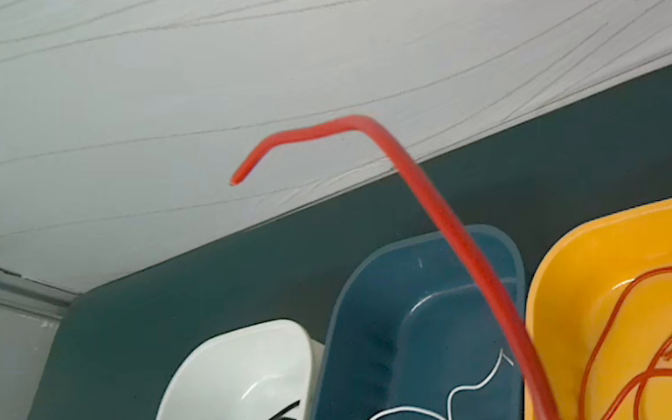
How far does the camera sit from point x=196, y=368?
=> 57.4 cm.
How far does the camera sit from point x=45, y=121?
=> 63.0 cm.
How far does the camera sit from point x=252, y=357?
=> 56.5 cm.
How far does the camera sit from point x=68, y=70?
=> 56.8 cm.
How far does the camera sit from point x=71, y=114?
=> 61.9 cm.
How far does the camera sit from point x=538, y=310?
=> 34.7 cm.
Can you measure point x=196, y=368 to point x=68, y=70?
=> It comes to 24.5 cm.
Estimate the camera's range to point x=347, y=339.
=> Roughly 46.9 cm.
